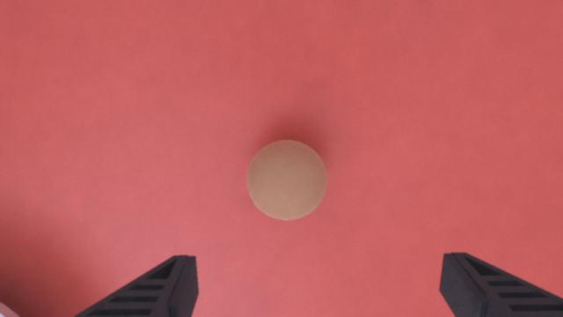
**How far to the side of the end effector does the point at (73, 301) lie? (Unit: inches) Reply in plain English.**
The lateral offset of the point at (73, 301) from the gripper fingertips is 5.5 in left.

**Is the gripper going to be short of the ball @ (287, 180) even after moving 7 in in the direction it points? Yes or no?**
no

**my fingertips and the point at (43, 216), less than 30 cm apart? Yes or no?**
yes

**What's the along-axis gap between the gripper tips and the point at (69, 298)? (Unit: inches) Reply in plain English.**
The forward offset of the point at (69, 298) from the gripper's fingertips along the gripper's axis is 4.7 in.

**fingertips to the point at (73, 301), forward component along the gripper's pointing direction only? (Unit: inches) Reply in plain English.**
The remaining forward travel before the fingers are even with the point at (73, 301) is 4.7 in.

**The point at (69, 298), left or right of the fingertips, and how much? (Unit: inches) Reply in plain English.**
I need to move sideways to line up with the point at (69, 298), and the move is 5.6 in left.

